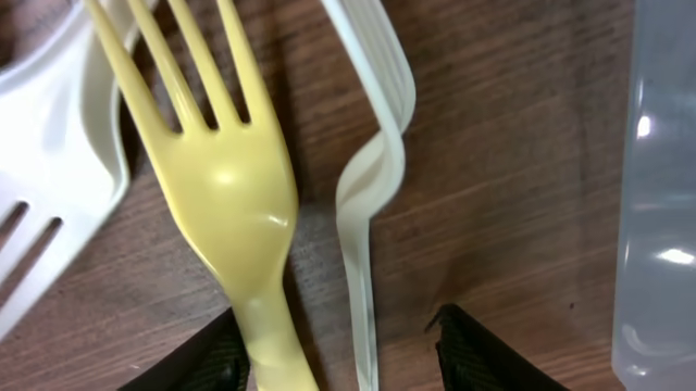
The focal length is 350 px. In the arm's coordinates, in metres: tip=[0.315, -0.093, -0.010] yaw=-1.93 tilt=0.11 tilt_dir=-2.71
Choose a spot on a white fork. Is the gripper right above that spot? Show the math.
White fork: pixel (373, 172)
Going straight down, the gripper lands at: (341, 306)
Gap right in the picture ≈ 0.006 m
Gap up in the picture ≈ 0.045 m
Picture right, in the arm's axes = (cos(yaw), sin(yaw)) = (cos(-1.93), sin(-1.93)) = (-0.352, -0.936)
Picture up, in the arm's axes = (-sin(yaw), cos(yaw)) = (0.936, -0.352)
Move = gap right · picture right + gap up · picture up = 0.006 · (-0.352, -0.936) + 0.045 · (0.936, -0.352) = (0.040, -0.021) m
New position = tip + move = (0.315, -0.093) + (0.040, -0.021) = (0.355, -0.114) m
Distance to move = √(0.040² + (-0.021)²) = 0.045 m
Lined up (within 0.02 m)? 0.045 ≥ 0.02, so no
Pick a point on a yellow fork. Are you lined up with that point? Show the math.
Yellow fork: pixel (223, 168)
Going straight down, the gripper lands at: (341, 306)
Gap right in the picture ≈ -0.023 m
Gap up in the picture ≈ 0.048 m
Picture right, in the arm's axes = (cos(yaw), sin(yaw)) = (cos(-1.93), sin(-1.93)) = (-0.352, -0.936)
Picture up, in the arm's axes = (-sin(yaw), cos(yaw)) = (0.936, -0.352)
Move = gap right · picture right + gap up · picture up = -0.023 · (-0.352, -0.936) + 0.048 · (0.936, -0.352) = (0.053, 0.005) m
New position = tip + move = (0.315, -0.093) + (0.053, 0.005) = (0.368, -0.088) m
Distance to move = √(0.053² + 0.005²) = 0.053 m
Lined up (within 0.02 m)? 0.053 ≥ 0.02, so no
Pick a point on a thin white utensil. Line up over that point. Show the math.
Thin white utensil: pixel (63, 167)
Going straight down, the gripper lands at: (341, 306)
Gap right in the picture ≈ -0.057 m
Gap up in the picture ≈ 0.046 m
Picture right, in the arm's axes = (cos(yaw), sin(yaw)) = (cos(-1.93), sin(-1.93)) = (-0.352, -0.936)
Picture up, in the arm's axes = (-sin(yaw), cos(yaw)) = (0.936, -0.352)
Move = gap right · picture right + gap up · picture up = -0.057 · (-0.352, -0.936) + 0.046 · (0.936, -0.352) = (0.063, 0.037) m
New position = tip + move = (0.315, -0.093) + (0.063, 0.037) = (0.378, -0.056) m
Distance to move = √(0.063² + 0.037²) = 0.073 m
Already lined up (within 0.02 m)? 0.073 ≥ 0.02, so no
